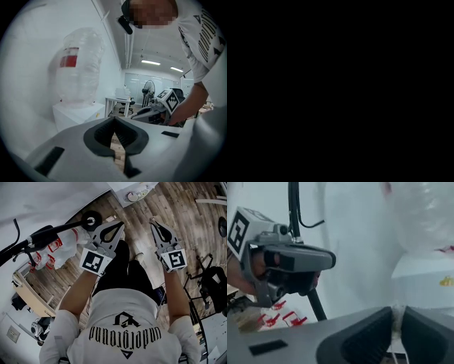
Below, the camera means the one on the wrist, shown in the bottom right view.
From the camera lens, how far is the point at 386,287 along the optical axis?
0.623 meters

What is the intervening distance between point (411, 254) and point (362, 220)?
34.5cm

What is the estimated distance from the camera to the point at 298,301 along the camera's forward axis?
1.134 m

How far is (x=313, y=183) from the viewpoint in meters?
0.710

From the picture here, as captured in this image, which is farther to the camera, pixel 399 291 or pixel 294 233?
pixel 294 233

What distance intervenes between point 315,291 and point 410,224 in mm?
539

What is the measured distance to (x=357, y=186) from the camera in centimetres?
53.6

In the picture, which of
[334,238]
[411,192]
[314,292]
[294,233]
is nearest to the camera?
[411,192]

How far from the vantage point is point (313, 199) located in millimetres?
745

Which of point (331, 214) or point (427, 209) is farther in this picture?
point (331, 214)

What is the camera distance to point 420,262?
28.9 centimetres

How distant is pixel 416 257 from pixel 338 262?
50.3 centimetres

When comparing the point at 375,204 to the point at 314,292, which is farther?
the point at 314,292

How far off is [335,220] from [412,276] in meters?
0.568

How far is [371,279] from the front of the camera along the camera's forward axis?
66.0cm

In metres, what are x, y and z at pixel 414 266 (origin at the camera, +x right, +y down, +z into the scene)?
(0.190, -0.010, 0.280)

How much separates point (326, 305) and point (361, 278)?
43.0 centimetres

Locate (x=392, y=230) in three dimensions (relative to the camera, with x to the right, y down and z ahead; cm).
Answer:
(23.3, -19.9, 50.3)

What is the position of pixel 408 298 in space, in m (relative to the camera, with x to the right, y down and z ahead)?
(0.164, 0.071, 0.275)

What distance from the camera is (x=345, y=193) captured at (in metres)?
0.593

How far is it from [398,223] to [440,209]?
5.32 inches

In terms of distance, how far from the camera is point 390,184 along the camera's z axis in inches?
10.39

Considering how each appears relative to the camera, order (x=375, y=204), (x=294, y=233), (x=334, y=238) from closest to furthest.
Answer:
(x=375, y=204) → (x=294, y=233) → (x=334, y=238)
